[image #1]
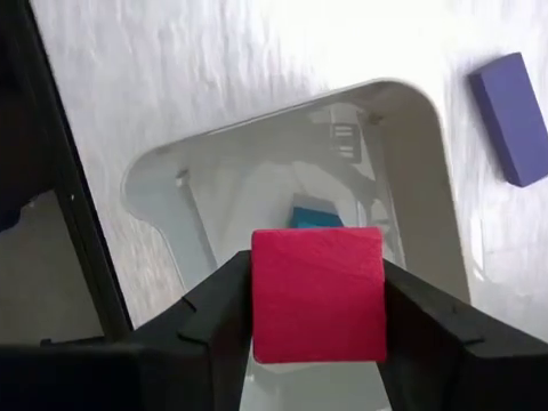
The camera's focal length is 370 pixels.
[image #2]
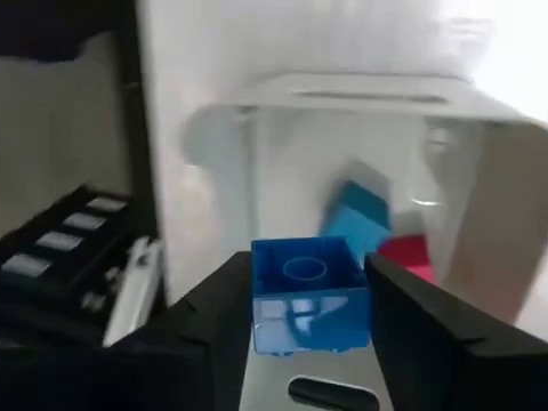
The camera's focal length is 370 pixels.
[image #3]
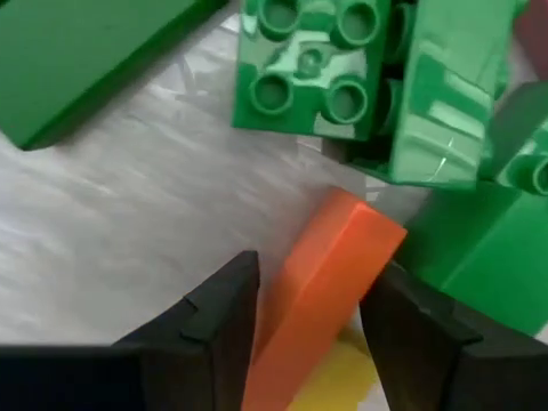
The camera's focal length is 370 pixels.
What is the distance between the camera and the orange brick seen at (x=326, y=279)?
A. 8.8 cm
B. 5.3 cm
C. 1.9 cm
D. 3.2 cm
A
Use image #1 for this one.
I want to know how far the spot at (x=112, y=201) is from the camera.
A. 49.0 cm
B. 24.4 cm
B
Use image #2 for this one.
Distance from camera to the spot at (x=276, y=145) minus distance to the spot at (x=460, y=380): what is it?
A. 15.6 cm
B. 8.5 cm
A
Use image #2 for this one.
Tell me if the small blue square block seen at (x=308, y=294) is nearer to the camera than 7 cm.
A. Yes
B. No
B
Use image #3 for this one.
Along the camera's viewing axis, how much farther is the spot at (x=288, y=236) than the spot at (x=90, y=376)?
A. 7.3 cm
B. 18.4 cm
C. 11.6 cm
A
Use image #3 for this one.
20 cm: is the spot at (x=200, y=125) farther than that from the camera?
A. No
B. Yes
A
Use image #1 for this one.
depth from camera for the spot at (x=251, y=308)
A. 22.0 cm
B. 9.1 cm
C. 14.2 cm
B
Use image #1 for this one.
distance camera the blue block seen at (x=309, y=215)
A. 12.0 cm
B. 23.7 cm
B
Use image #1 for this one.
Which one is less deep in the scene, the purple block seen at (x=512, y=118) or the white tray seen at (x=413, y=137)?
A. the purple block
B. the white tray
B
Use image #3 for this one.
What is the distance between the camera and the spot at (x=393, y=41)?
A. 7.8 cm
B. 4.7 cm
A
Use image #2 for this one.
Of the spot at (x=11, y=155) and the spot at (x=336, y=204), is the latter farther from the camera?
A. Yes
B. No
B
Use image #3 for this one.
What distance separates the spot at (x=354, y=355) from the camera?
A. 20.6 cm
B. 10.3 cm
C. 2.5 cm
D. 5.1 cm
B
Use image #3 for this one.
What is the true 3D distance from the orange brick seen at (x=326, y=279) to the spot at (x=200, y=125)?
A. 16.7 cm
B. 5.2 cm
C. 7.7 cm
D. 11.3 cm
B
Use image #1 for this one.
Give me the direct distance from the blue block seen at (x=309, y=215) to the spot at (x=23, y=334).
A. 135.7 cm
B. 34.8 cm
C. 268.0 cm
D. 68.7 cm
A
